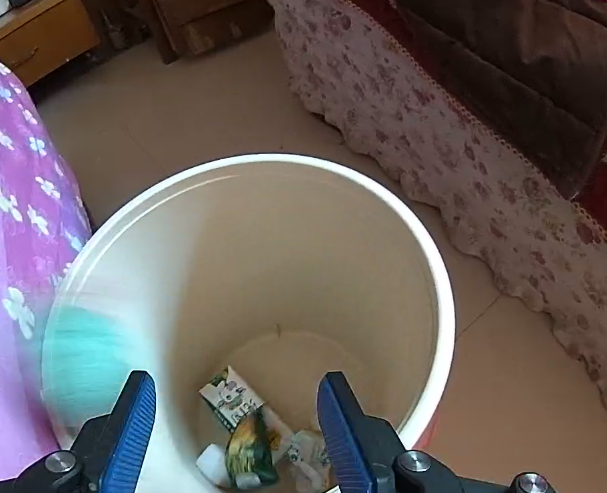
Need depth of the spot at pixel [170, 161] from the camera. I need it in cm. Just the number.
92.1
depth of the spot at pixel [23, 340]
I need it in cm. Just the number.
20.3
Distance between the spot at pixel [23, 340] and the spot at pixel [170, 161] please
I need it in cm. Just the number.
77.6
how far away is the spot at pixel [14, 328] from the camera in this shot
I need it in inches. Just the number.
7.9
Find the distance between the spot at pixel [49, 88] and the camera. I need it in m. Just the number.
1.351
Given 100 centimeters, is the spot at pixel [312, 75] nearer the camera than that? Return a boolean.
true
